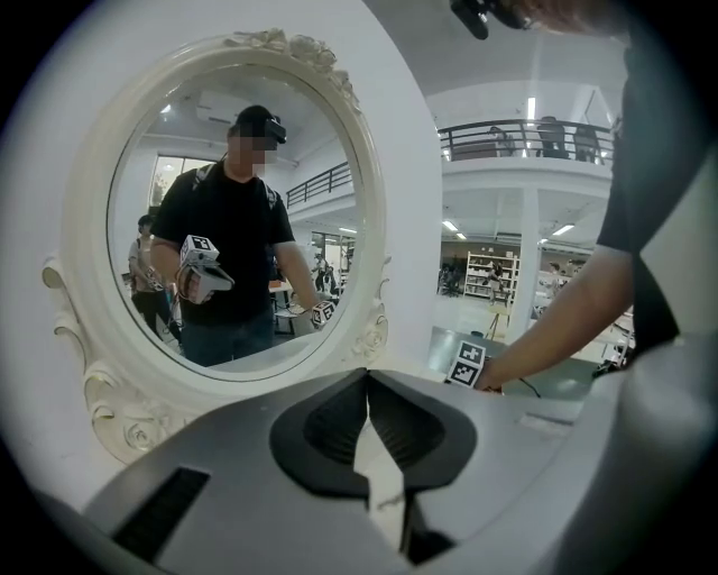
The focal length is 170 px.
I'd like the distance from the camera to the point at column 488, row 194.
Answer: 226.5 centimeters
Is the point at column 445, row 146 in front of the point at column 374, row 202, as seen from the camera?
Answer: No
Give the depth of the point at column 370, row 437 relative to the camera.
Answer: 32.6 centimeters
